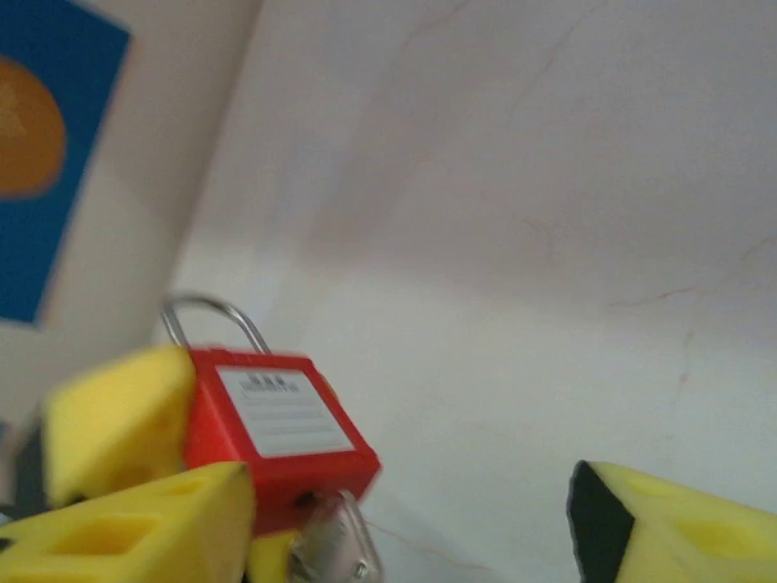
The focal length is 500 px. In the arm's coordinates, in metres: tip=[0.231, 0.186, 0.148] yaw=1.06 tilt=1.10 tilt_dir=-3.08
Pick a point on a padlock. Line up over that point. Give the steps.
Padlock: at (265, 410)
Spot straight below the gripper: (687, 496)
Offset right in the image: about -0.038 m
Offset up in the image: about 0.017 m
Image right, in the arm's axes = (cos(yaw), sin(yaw)) = (cos(1.06), sin(1.06)) = (0.489, 0.872)
Image up, in the arm's axes = (-sin(yaw), cos(yaw)) = (-0.872, 0.489)
Move = offset right * image right + offset up * image up = -0.038 * (0.489, 0.872) + 0.017 * (-0.872, 0.489) = (-0.033, -0.025) m
Goal = tip + move = (0.231, 0.186) + (-0.033, -0.025) = (0.198, 0.161) m
Distance to move = sqrt((-0.033)^2 + (-0.025)^2) = 0.041 m
Lined up to begin with (within 0.02 m)? 0.041 >= 0.02, so no
